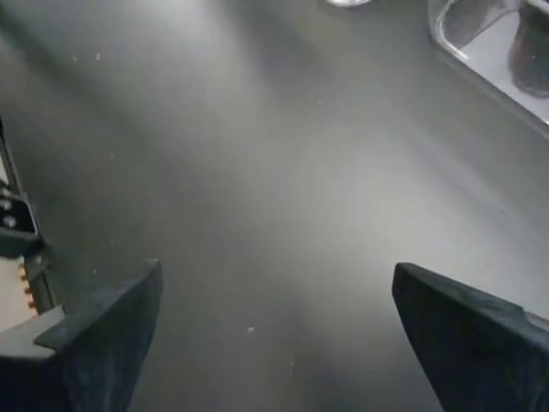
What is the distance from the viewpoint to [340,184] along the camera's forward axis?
0.738ft

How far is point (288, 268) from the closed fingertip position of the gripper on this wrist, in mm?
110

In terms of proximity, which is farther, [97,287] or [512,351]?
[97,287]

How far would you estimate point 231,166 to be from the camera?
251mm

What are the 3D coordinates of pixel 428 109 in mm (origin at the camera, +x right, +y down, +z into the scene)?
(89, -56, 224)

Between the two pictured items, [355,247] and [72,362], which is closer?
[72,362]

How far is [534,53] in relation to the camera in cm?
21.7

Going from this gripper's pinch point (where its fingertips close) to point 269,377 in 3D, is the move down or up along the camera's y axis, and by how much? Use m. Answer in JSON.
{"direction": "down", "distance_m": 0.074}

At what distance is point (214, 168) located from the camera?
255mm

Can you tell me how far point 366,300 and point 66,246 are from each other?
0.220 meters

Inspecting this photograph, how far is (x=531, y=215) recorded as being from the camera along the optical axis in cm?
19.1

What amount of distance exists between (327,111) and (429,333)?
17.6 centimetres

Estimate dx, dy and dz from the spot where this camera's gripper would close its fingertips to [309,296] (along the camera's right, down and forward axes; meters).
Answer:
(0.018, 0.031, 0.099)

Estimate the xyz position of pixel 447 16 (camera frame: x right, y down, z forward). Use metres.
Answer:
(0.107, -0.117, 0.239)

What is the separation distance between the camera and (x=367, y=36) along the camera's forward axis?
252 mm

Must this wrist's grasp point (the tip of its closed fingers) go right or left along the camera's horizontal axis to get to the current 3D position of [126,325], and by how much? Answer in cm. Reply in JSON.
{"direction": "left", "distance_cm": 3.4}

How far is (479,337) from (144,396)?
0.672 ft

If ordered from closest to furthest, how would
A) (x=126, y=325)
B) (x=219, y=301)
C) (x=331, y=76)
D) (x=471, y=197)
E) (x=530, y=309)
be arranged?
1. (x=126, y=325)
2. (x=530, y=309)
3. (x=471, y=197)
4. (x=219, y=301)
5. (x=331, y=76)

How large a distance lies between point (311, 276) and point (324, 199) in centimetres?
4.6

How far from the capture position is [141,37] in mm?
322

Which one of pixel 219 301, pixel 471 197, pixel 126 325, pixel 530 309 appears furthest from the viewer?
pixel 219 301

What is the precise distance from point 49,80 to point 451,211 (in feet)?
1.195

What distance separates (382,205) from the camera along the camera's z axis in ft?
0.702

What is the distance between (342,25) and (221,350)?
0.747 feet

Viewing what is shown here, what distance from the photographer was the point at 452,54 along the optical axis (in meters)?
0.230

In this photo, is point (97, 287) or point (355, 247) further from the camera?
point (97, 287)

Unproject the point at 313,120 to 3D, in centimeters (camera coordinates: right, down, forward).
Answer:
(2.5, -5.5, 24.4)
